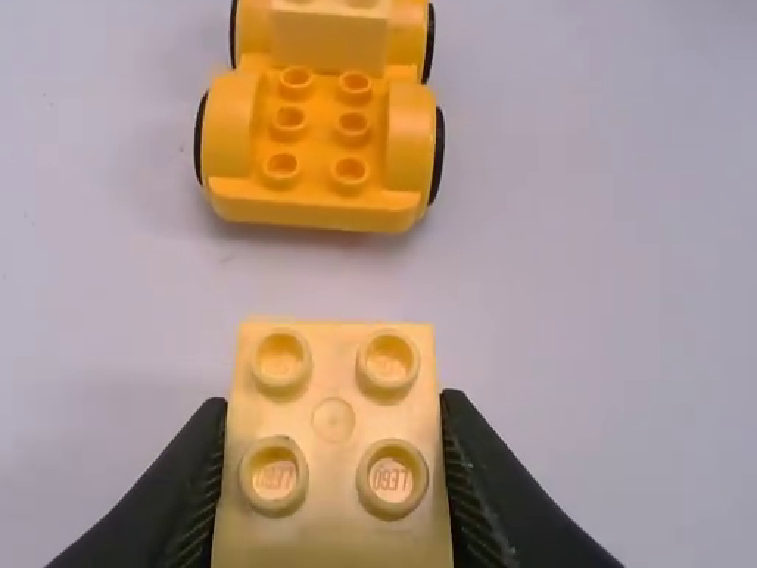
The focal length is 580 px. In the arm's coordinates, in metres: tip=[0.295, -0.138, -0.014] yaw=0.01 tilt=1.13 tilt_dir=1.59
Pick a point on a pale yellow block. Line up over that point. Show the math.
Pale yellow block: at (330, 31)
Where the gripper would land: (333, 428)
Offset right in the picture ≈ 0.000 m
Offset up in the picture ≈ 0.102 m
Picture right, in the arm's axes = (cos(yaw), sin(yaw)) = (cos(0.01), sin(0.01)) = (1.000, 0.010)
Picture up, in the arm's axes = (-sin(yaw), cos(yaw)) = (-0.010, 1.000)
Move = offset right × picture right + offset up × picture up = 0.000 × (1.000, 0.010) + 0.102 × (-0.010, 1.000) = (-0.001, 0.102) m
Target = tip + move = (0.295, -0.138) + (-0.001, 0.102) = (0.294, -0.036) m
Distance to move = √((-0.001)² + 0.102²) = 0.102 m
Already lined up (within 0.02 m)? 0.102 ≥ 0.02, so no
